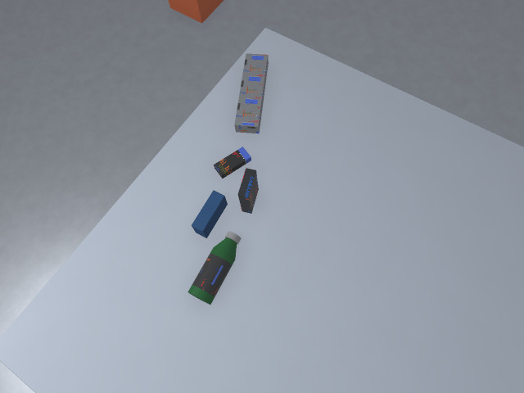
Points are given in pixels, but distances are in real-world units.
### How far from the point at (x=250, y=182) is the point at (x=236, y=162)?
Roughly 118 mm.

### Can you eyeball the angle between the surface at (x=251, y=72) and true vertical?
Roughly 90°.

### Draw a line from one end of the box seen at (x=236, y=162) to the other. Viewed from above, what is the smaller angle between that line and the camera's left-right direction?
Roughly 35°.

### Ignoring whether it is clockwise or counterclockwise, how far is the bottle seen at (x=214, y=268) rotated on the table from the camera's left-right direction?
Roughly 63°.

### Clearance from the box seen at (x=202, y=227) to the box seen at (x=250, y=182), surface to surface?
Roughly 35 mm.

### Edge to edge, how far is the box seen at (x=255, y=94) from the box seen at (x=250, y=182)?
Roughly 137 mm.

